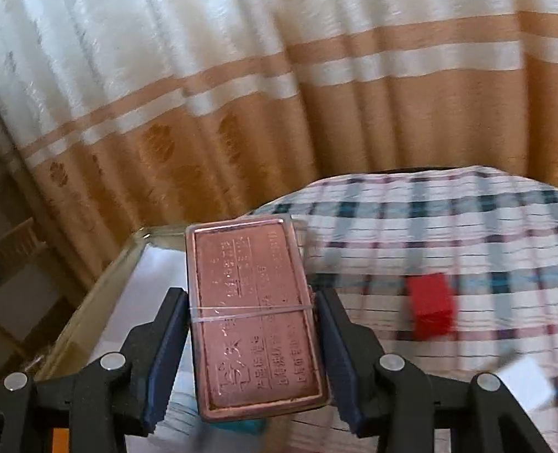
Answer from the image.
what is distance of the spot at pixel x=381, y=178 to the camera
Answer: 16.0 inches.
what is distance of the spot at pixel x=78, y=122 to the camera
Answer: 24.4 inches.
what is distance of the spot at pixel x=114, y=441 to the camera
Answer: 2.0 inches.
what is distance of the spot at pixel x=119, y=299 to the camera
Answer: 12.7 inches.
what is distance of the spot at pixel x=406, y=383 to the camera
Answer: 2.8 inches.
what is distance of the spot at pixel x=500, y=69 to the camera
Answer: 11.8 inches.
